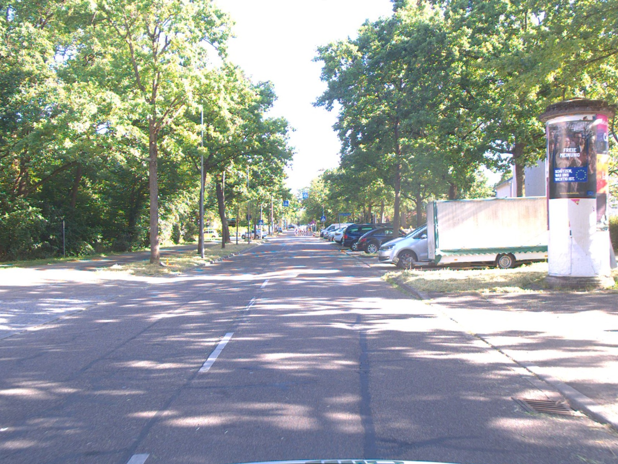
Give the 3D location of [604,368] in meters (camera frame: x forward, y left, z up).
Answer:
(6.94, -3.31, -1.45)

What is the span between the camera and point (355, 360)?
7382 mm

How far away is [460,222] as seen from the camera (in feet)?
65.8

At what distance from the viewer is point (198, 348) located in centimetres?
868

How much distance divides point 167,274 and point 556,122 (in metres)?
15.4

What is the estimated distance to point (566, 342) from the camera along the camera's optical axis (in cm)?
855

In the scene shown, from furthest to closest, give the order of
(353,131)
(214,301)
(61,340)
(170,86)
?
(353,131)
(170,86)
(214,301)
(61,340)

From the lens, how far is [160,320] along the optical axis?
11594mm

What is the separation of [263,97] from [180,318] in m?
27.0

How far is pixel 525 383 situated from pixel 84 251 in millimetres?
35310

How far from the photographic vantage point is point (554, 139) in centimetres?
1448

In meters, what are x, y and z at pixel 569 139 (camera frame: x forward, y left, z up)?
(14.22, -5.98, 2.04)

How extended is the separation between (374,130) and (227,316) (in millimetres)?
20418

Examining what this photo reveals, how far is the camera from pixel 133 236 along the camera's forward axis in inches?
1730

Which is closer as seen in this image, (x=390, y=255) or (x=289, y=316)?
(x=289, y=316)

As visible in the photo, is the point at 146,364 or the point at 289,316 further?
the point at 289,316

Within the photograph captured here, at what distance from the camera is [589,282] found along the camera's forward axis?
13.9 metres

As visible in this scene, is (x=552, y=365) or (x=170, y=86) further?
(x=170, y=86)

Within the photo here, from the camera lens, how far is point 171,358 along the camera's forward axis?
25.9 feet

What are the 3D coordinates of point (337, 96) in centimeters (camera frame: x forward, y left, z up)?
(2978, -138, 617)

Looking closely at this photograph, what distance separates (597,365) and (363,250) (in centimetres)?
2890

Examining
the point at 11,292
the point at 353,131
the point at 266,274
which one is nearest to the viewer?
the point at 11,292

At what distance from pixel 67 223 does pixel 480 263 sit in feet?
90.0
